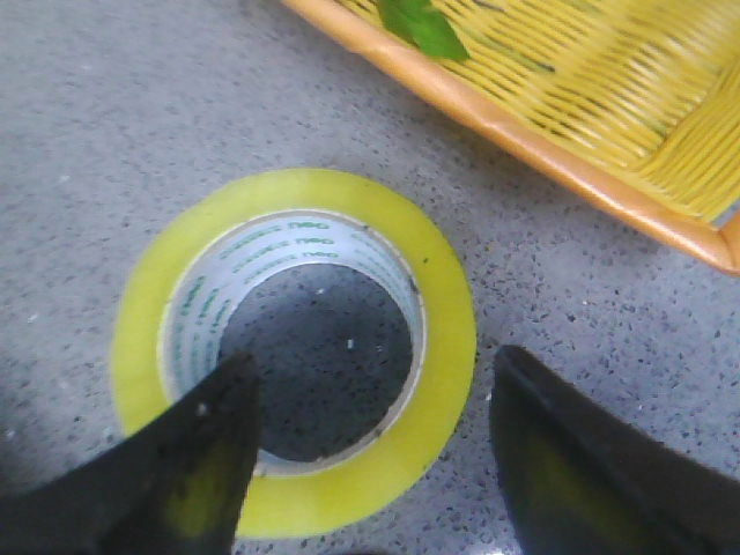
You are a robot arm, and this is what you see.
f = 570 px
[request] If someone blew on the yellow basket located at <613, 95> from the side facing the middle of the photo, which way would it drift in the image, left or right?
[reply] Right
[request] If the yellow basket located at <613, 95> were pushed a little toward the left edge of the frame, would it get farther from the centre?
[reply] No
